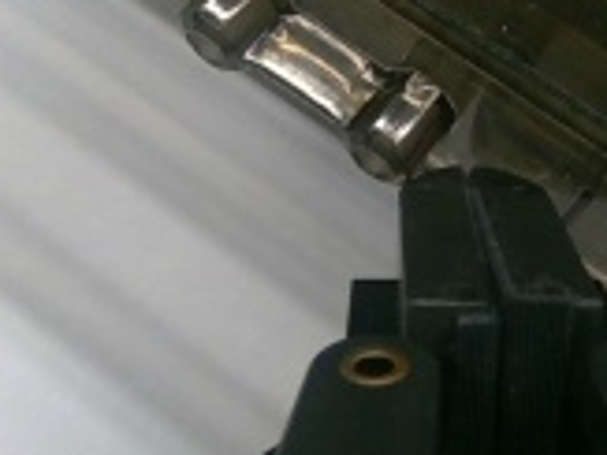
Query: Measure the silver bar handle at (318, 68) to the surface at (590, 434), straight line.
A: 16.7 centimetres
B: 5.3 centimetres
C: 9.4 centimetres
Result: B
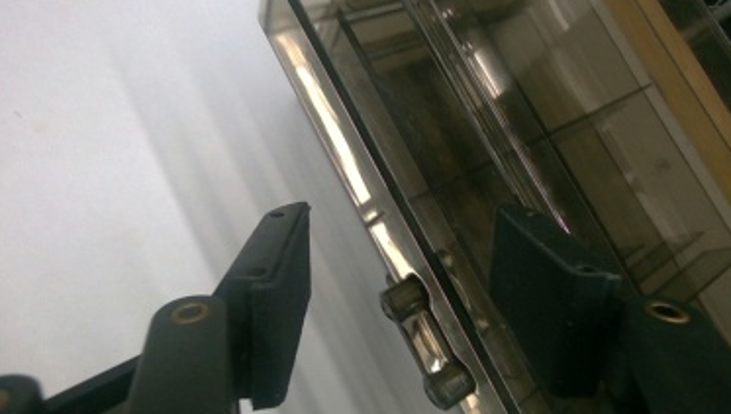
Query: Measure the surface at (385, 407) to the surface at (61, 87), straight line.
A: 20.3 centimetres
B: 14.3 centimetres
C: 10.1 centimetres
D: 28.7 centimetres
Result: A
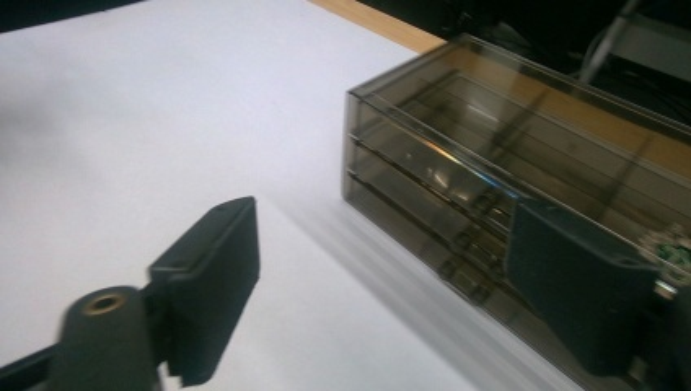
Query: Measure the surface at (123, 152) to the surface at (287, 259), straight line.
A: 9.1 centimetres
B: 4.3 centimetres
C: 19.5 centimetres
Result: C
